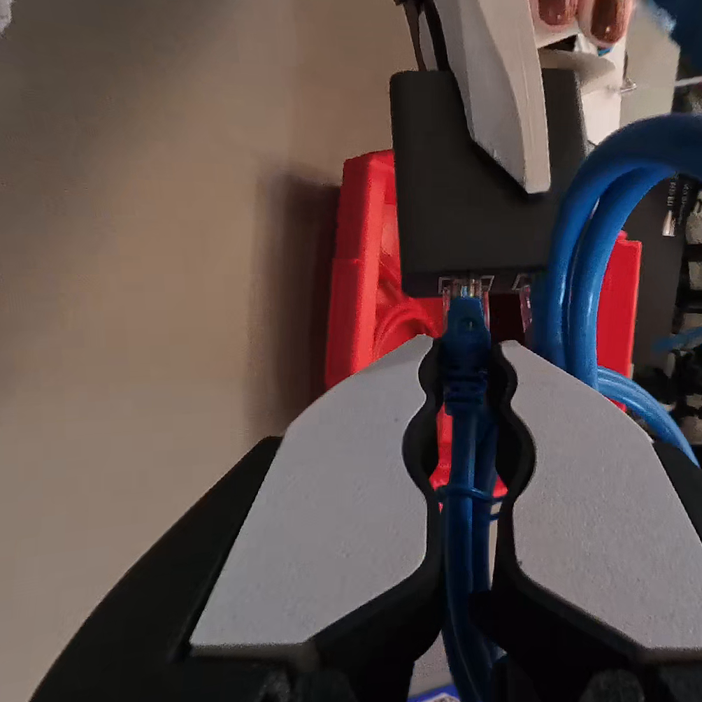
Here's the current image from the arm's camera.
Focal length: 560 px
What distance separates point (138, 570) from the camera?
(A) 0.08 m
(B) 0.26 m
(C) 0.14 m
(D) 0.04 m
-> (A)
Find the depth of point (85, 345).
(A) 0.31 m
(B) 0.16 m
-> (A)
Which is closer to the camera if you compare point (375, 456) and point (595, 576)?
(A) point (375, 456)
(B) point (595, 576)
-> (B)
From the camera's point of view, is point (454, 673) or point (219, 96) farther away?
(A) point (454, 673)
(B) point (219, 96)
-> (B)
